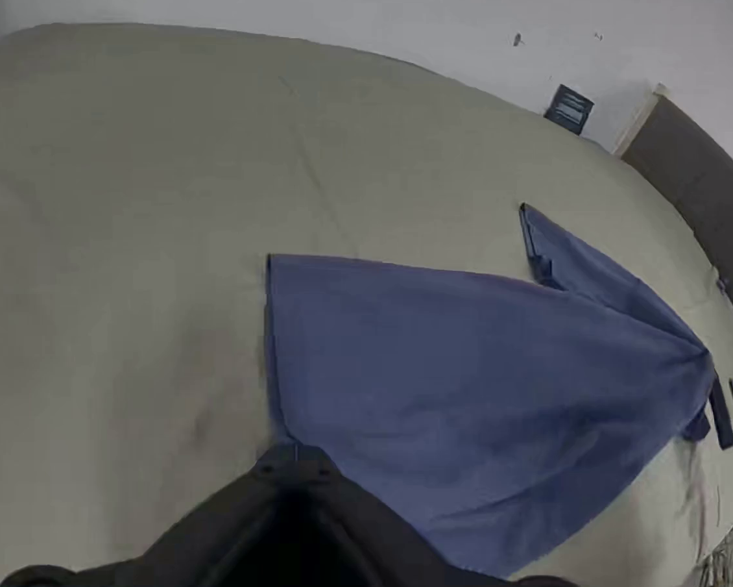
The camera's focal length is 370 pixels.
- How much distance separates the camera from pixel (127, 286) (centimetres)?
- approximately 23.2 cm
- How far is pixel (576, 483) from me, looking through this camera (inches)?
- approximately 10.5 in
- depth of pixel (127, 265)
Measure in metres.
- approximately 0.242 m
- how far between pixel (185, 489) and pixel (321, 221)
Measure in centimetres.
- approximately 25.3 cm
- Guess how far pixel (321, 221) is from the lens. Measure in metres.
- approximately 0.340 m
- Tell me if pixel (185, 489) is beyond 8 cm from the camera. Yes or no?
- yes
